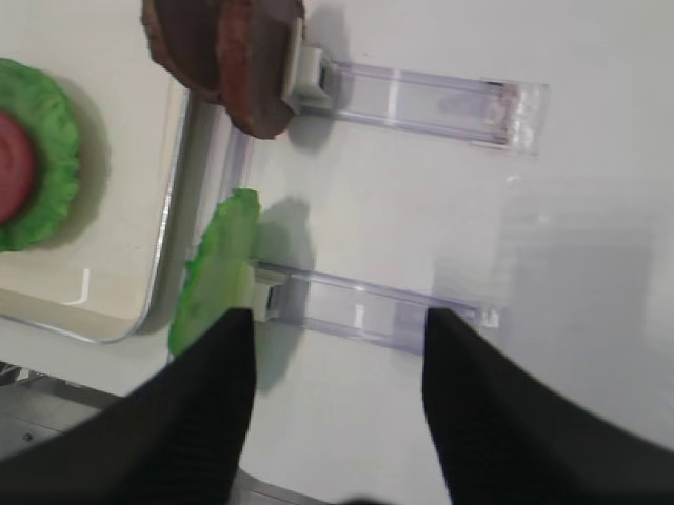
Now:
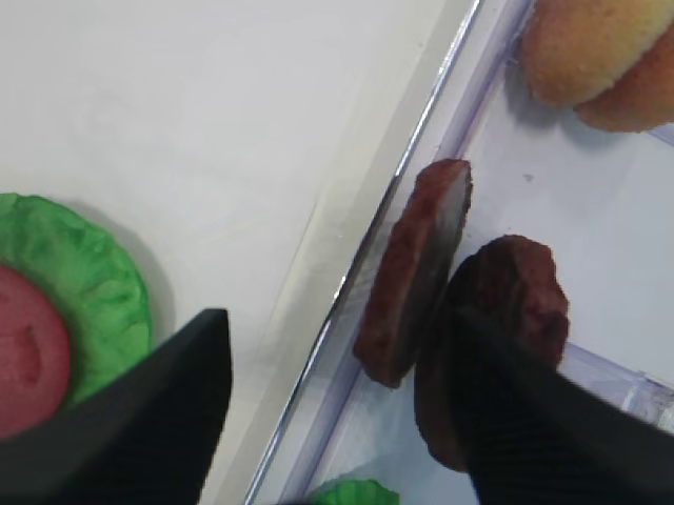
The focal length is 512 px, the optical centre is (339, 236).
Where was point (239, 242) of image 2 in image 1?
[136, 64]
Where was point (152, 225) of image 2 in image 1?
[79, 70]
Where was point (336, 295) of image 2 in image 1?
hidden
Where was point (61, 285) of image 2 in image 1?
[19, 110]
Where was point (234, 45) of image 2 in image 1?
out of view
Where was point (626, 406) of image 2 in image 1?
[474, 111]
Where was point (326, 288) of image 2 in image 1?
hidden
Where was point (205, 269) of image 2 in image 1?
[118, 90]
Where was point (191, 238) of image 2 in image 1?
[104, 71]
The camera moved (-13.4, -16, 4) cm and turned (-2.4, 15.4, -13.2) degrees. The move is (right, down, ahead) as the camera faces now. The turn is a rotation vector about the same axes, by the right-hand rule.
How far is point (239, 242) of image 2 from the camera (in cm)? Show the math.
In image 1: (136, 64)
Lens distortion: small
Without the rotation = (136, 64) rotated by (2.4, -15.4, 13.2) degrees = (8, -55)
Shift in y = -55 − 242 = -297 px
Pixels from centre = -55 − 236 = -291 px
Depth = (focal length × move down − pixels from centre × move ahead) ÷ shift = (512 × (-16) − (-291) × 4) ÷ (-297) = (-8192 − (-1164)) ÷ (-297) = -7028 ÷ (-297) = 23.7 cm
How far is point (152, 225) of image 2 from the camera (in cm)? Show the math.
In image 1: (79, 70)
Lens distortion: small
Without the rotation = (79, 70) rotated by (2.4, -15.4, 13.2) degrees = (-71, -74)
Shift in y = -74 − 225 = -299 px
Pixels from centre = -74 − 236 = -310 px
Depth = (focal length × move down − pixels from centre × move ahead) ÷ shift = (512 × (-16) − (-310) × 4) ÷ (-299) = (-8192 − (-1240)) ÷ (-299) = -6952 ÷ (-299) = 23.3 cm
